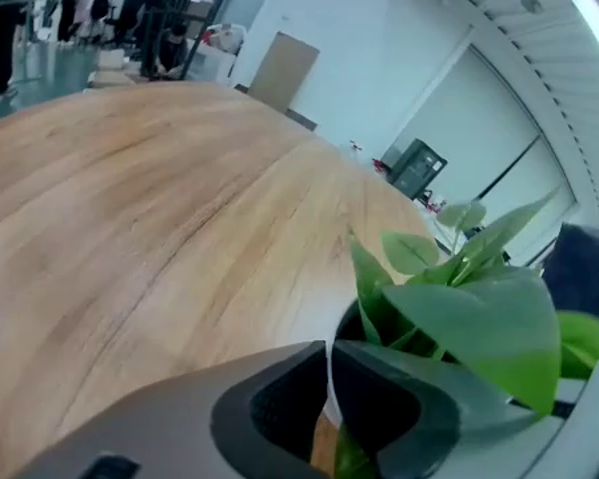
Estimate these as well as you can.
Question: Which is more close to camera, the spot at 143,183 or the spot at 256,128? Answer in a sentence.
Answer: Of the two, the spot at 143,183 and the spot at 256,128, the one nearest the camera is the spot at 143,183.

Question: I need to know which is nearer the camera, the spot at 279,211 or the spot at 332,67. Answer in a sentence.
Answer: Comparing the spot at 279,211 and the spot at 332,67, the smaller distance from the camera belongs to the spot at 279,211.

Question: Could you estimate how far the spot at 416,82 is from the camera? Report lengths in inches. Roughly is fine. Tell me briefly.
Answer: The depth at the spot at 416,82 is 77 inches.

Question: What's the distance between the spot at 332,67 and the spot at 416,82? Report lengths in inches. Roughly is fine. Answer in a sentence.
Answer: Measured point to point, the spot at 332,67 and the spot at 416,82 are 44 inches apart.

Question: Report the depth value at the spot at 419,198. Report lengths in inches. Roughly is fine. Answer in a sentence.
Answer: From the lens, the spot at 419,198 is about 110 inches away.

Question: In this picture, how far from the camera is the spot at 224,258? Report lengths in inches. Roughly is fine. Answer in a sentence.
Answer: Relative to the camera, the spot at 224,258 sits at a depth of 8 inches.

